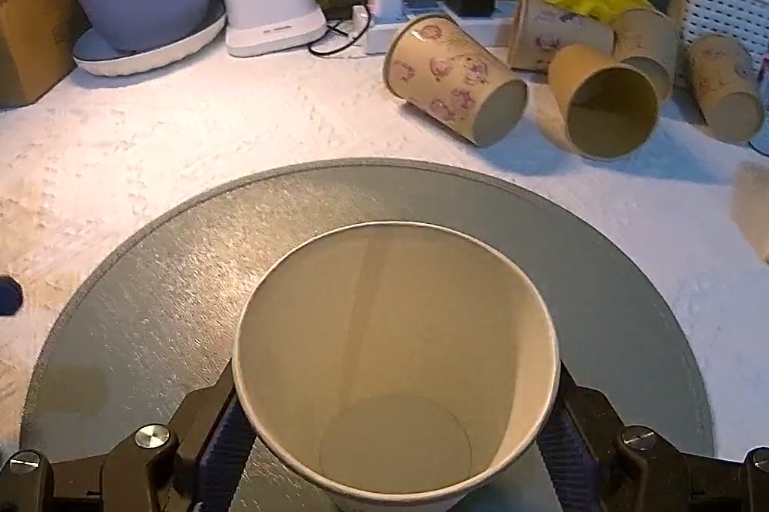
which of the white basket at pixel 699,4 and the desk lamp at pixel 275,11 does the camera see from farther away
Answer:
desk lamp
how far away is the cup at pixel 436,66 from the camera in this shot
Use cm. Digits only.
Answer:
28.8
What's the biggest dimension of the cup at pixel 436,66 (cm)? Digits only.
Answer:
9.9
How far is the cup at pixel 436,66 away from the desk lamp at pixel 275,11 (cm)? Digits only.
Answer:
23.6
